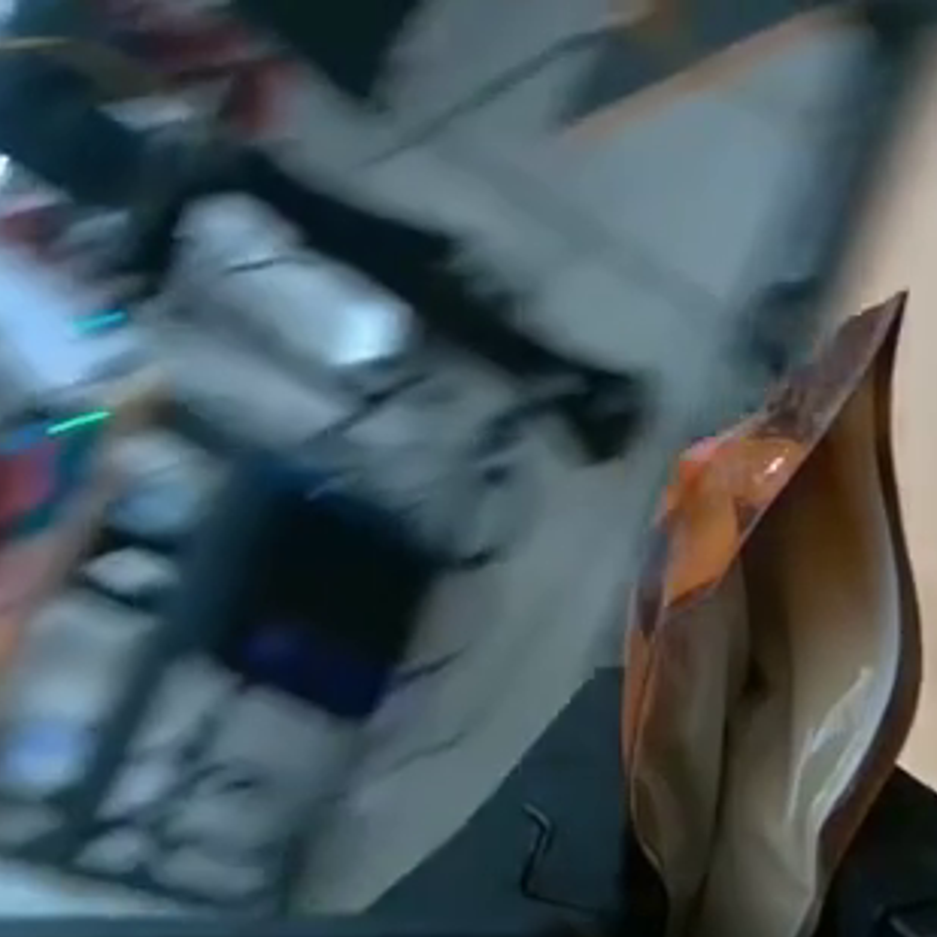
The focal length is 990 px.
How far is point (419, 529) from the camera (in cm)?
252.9
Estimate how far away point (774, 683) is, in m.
0.075
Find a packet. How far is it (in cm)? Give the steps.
Pixel: (774, 620)
Endpoints: (626, 691), (917, 691)
Size in pixels = 917 - 626 = 291 px
Real size ≈ 2.2 cm
Depth = focal length · real size / size in pixels = 990 · 2.2 / 291 = 7.5 cm
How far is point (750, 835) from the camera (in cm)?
7.4
